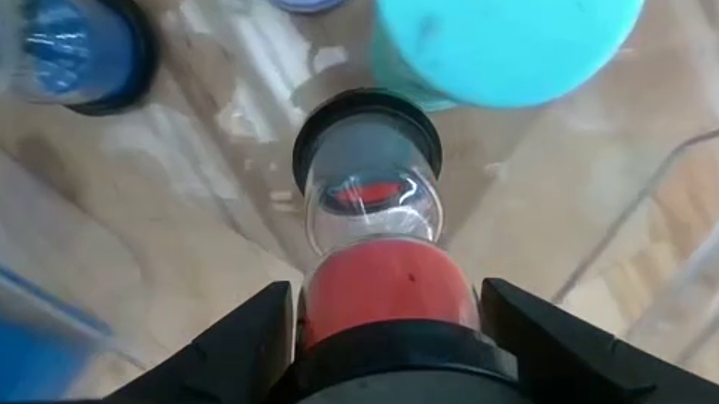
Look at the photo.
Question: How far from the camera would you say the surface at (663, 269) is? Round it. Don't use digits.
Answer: Nineteen centimetres.

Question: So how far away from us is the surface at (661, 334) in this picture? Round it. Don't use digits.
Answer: Twenty centimetres.

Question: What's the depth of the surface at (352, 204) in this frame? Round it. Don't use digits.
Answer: Eleven centimetres.

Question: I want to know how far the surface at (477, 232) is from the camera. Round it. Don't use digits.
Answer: Nineteen centimetres.

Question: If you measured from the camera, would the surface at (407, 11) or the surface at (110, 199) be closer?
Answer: The surface at (407, 11).

